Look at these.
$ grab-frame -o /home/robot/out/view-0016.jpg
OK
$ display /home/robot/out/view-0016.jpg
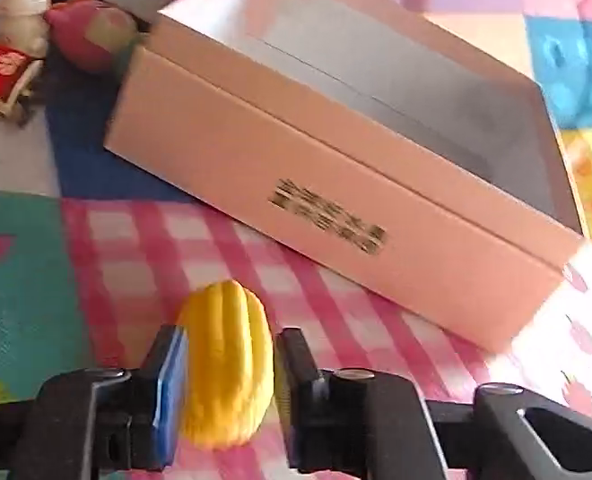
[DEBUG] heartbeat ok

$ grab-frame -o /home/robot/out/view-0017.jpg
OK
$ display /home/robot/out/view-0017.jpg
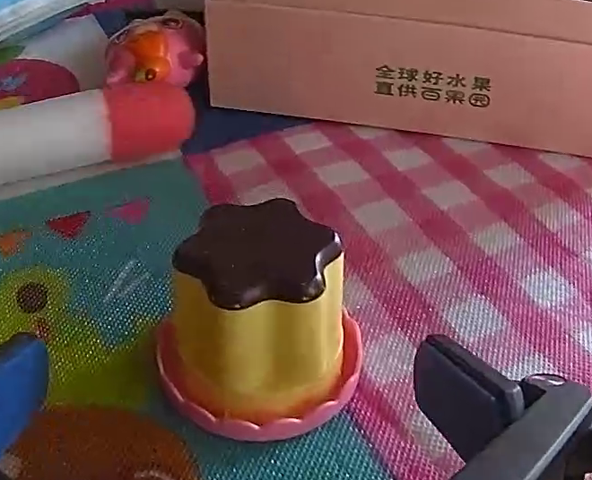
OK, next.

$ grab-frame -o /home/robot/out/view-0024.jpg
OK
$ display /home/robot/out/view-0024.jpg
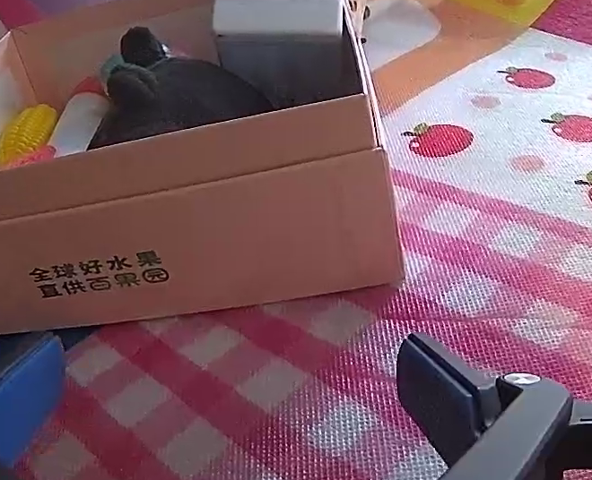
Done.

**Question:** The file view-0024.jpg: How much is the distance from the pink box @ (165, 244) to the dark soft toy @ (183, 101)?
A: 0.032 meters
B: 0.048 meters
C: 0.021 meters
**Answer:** B

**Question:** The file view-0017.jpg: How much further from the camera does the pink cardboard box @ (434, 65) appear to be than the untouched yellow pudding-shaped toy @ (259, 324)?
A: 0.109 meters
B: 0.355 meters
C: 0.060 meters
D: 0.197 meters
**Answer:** A

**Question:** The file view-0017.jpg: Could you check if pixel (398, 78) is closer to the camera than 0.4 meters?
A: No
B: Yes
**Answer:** B

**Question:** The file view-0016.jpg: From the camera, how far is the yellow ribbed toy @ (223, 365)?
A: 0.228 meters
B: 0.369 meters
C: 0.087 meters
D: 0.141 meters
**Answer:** D

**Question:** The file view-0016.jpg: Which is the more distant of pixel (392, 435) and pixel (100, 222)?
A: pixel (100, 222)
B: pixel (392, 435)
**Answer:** A

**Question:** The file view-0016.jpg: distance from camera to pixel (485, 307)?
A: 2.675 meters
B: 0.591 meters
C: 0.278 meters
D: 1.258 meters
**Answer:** C

